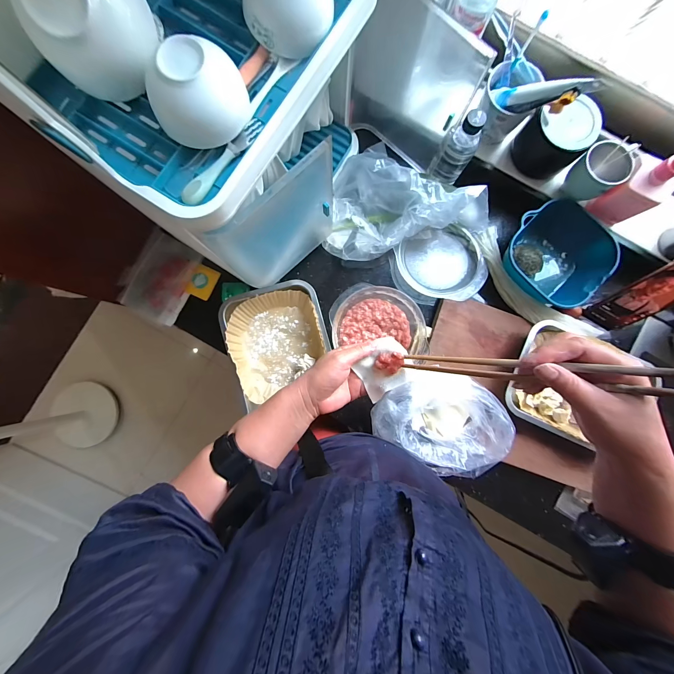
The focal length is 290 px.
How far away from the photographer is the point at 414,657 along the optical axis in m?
0.178

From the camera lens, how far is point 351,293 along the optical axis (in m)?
0.528

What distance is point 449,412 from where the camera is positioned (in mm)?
519

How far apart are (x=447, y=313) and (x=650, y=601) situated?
1.377 ft

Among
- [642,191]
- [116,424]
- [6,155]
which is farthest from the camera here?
[116,424]

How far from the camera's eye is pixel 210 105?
27.4 cm

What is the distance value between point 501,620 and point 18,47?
0.633 metres

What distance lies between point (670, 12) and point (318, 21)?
673 mm

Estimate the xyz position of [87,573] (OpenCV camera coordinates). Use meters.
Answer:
(-0.202, 0.192, 0.232)

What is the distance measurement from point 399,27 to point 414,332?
0.450 m

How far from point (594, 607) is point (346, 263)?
604 mm

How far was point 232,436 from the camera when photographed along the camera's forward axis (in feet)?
1.131

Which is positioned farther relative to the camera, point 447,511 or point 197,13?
point 197,13

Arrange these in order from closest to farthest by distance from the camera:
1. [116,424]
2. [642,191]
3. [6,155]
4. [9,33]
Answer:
[9,33]
[6,155]
[642,191]
[116,424]

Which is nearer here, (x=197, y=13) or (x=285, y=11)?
(x=285, y=11)

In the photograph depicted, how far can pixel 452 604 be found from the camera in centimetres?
20.4

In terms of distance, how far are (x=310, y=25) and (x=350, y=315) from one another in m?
0.384

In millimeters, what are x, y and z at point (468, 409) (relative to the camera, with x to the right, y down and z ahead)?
(238, 131, 518)

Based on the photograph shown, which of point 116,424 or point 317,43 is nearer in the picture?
point 317,43

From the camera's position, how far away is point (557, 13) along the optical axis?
56.9cm

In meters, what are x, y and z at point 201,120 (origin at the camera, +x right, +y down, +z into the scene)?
(-0.131, -0.210, 0.279)

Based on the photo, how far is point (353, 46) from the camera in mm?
427

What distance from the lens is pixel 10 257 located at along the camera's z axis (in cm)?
42.0
